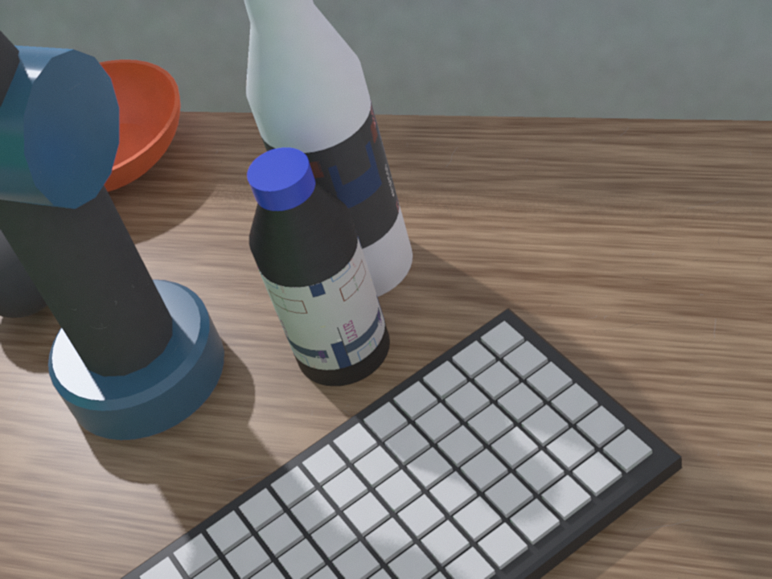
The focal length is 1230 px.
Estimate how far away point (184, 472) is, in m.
0.647
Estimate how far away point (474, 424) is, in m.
0.609
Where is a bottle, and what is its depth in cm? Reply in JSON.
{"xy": [314, 272], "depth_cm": 59.9}
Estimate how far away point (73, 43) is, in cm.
102.7
